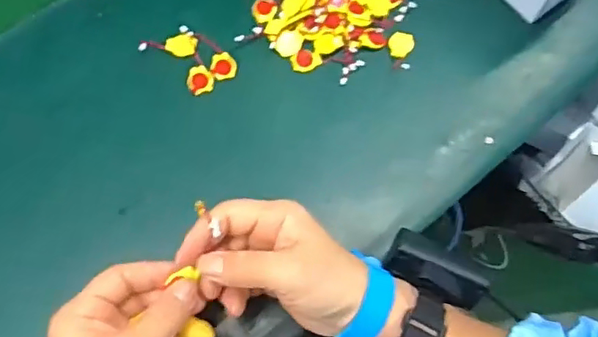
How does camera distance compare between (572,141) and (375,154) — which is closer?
(375,154)

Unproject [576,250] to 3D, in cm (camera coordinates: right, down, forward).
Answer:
(28.6, 8.4, 60.2)

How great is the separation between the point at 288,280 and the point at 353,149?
0.574 feet

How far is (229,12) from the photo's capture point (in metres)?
0.515

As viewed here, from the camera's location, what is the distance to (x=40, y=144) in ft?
1.598

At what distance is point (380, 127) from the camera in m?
0.488

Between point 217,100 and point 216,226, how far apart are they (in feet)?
0.531

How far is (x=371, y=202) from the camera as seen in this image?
477 millimetres

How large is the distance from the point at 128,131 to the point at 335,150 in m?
0.176

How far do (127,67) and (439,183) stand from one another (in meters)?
0.277

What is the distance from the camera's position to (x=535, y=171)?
64.5 cm

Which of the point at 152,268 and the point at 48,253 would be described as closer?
the point at 152,268

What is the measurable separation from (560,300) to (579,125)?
0.298m

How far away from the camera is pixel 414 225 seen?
1.507ft

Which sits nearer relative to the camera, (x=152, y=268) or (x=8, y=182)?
(x=152, y=268)

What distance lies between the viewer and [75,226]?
0.489 metres

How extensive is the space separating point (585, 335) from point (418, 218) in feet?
0.463

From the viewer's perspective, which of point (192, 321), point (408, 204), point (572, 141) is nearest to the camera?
point (192, 321)

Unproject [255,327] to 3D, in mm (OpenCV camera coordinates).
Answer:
(-32, 118, 432)

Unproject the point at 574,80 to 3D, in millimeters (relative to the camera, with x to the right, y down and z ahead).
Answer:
(238, -76, 504)

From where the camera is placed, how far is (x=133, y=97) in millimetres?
495

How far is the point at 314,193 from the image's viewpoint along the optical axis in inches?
19.31

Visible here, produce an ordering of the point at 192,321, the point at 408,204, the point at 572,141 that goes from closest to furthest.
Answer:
the point at 192,321 < the point at 408,204 < the point at 572,141
